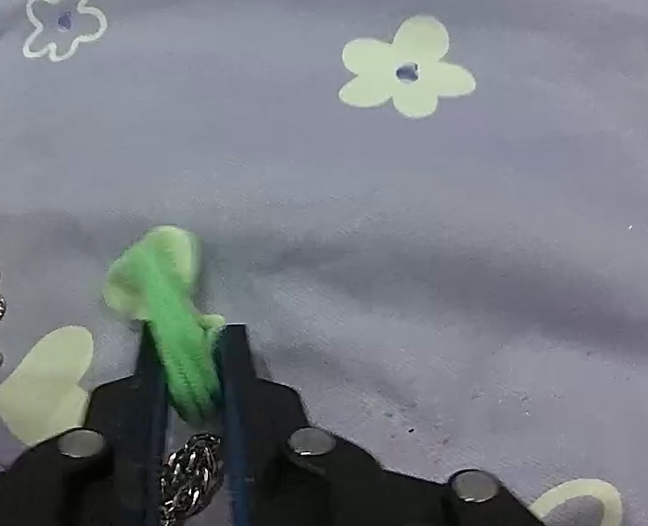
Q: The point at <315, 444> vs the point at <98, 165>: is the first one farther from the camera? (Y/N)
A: N.
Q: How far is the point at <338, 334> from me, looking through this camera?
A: The range from the camera to the point at <338, 334> is 13.2 centimetres.
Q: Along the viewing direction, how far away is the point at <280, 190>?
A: The range from the camera to the point at <280, 190> is 14.8 centimetres.
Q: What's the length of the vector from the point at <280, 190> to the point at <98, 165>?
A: Measured point to point, the point at <280, 190> and the point at <98, 165> are 6.5 centimetres apart.
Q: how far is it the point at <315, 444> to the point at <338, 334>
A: The straight-line distance between the point at <315, 444> and the point at <338, 334> is 4.9 centimetres.
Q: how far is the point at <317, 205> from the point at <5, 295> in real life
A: The distance from the point at <5, 295> to the point at <317, 205> is 10.2 centimetres.
